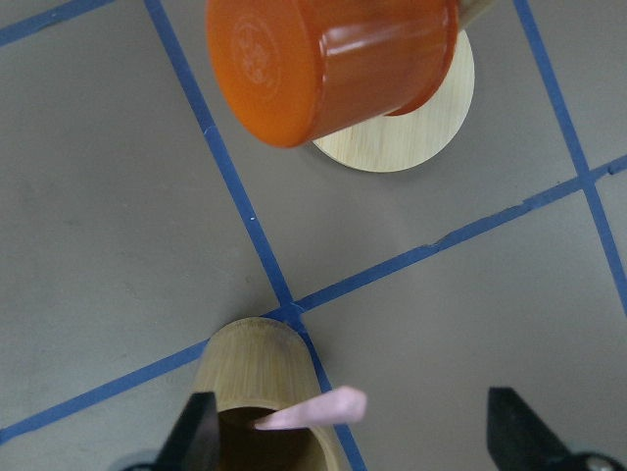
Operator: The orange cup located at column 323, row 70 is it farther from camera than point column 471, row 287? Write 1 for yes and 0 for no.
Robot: 0
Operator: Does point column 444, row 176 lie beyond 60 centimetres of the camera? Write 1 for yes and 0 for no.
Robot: 0
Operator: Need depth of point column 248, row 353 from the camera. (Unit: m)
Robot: Estimated at 0.249 metres.
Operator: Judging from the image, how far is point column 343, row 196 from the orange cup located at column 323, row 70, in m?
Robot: Estimated: 0.178 metres.
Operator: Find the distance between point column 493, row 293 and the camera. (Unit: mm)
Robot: The camera is 336 millimetres from point column 493, row 293.
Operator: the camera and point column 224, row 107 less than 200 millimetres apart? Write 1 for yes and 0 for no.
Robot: 0
